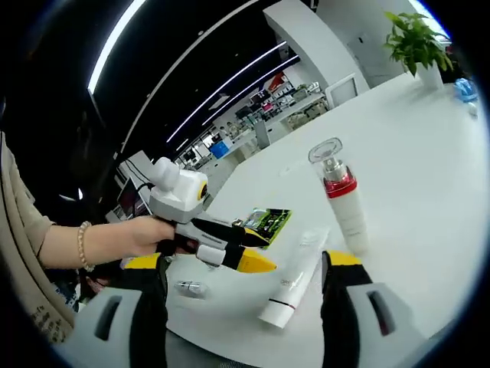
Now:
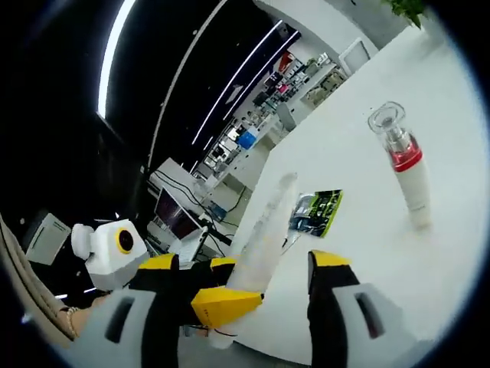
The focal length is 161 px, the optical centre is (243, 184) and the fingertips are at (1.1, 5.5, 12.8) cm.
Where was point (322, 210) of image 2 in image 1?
[269, 225]
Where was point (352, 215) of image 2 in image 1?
[295, 233]
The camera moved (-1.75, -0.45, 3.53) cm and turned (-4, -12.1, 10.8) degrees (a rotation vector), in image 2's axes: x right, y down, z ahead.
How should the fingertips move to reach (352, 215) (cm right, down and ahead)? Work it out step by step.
Match in image 1: (295, 233)
Lens distortion: too large to triangulate
Depth ≈ 24.5 cm
Right of the camera ≈ 20.3 cm
Down from the camera ≈ 5.8 cm
From the fingertips = (right, down, depth) - fingertips = (20.3, 5.8, 24.5) - (1.1, 5.5, 12.8) = (19.2, 0.3, 11.7) cm
Is that point where the fingertips would close? no
